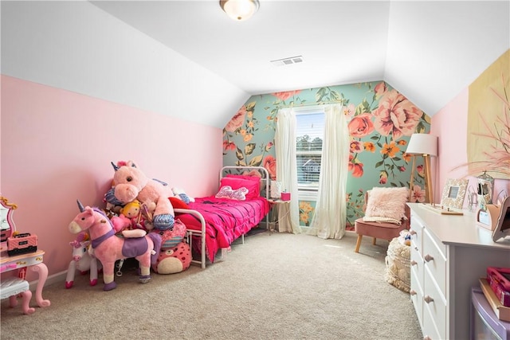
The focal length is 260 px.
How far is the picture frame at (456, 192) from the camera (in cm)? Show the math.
Edges: (457, 179), (451, 208)
Physical size ≈ 23.5 cm
Size in the image = √((457 - 451)² + (208 - 179)²) = 30 px
Distance = focal length × physical size / size in the image = 260 × 23.5 / 30 = 203.7 cm
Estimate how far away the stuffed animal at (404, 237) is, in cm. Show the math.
Edges: (405, 229), (405, 245)
Physical size ≈ 15.1 cm
Size in the image = 245 - 229 = 16 px
Distance = focal length × physical size / size in the image = 260 × 15.1 / 16 = 245.4 cm
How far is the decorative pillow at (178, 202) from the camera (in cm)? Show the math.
Edges: (168, 197), (188, 208)
Physical size ≈ 25.5 cm
Size in the image = √((188 - 168)² + (208 - 197)²) = 23 px
Distance = focal length × physical size / size in the image = 260 × 25.5 / 23 = 288.3 cm
